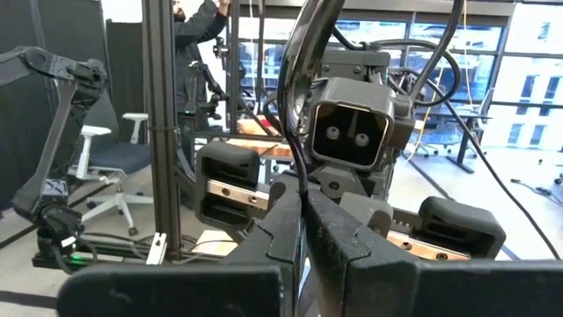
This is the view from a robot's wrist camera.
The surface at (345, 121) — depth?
roughly 17.1 centimetres
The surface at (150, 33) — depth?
roughly 41.7 centimetres
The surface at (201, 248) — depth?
roughly 62.9 centimetres
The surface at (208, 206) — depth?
roughly 21.3 centimetres
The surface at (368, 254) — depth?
roughly 6.1 centimetres
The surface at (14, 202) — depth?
roughly 51.8 centimetres
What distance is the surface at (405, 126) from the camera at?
roughly 16.9 centimetres
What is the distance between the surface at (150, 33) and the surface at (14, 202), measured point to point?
roughly 40.9 centimetres
